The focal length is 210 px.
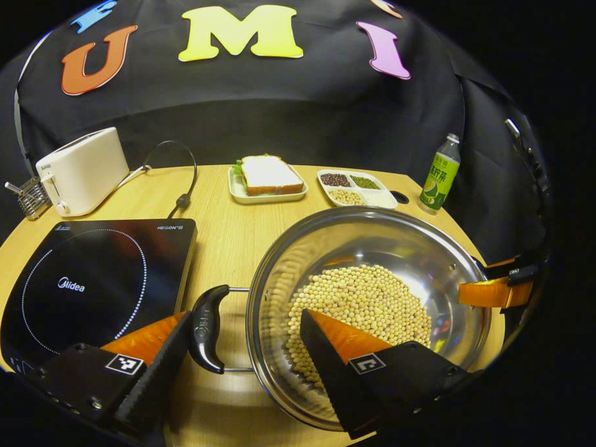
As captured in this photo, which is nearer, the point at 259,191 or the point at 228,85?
the point at 259,191

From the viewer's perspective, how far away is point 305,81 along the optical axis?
0.435 m

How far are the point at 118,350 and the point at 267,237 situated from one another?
23.6 centimetres

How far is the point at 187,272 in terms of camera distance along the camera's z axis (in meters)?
0.172

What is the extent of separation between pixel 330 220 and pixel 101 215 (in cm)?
39.9

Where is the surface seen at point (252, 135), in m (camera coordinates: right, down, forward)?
(-0.112, -0.269, 0.503)

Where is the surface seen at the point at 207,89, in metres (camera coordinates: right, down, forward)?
(-0.205, -0.396, 0.390)

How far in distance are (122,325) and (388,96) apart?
0.791 m

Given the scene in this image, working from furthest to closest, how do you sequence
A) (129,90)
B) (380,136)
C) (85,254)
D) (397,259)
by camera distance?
(380,136) > (129,90) > (397,259) > (85,254)

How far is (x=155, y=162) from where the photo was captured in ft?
1.519

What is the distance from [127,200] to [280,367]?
0.418 meters

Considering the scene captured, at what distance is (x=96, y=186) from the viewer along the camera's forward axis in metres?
0.256

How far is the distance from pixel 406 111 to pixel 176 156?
2.418 feet

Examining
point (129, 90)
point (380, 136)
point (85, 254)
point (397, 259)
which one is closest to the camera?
point (85, 254)

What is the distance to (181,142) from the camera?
45.7 centimetres

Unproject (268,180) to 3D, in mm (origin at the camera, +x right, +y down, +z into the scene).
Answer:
(-49, -84, 346)

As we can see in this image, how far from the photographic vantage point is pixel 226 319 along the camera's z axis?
177mm

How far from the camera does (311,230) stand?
0.198 metres

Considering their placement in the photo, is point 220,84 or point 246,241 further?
point 220,84

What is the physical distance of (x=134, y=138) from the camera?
39.9 cm

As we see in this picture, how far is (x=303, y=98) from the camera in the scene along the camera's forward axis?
1.530 feet

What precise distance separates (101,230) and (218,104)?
0.442 metres
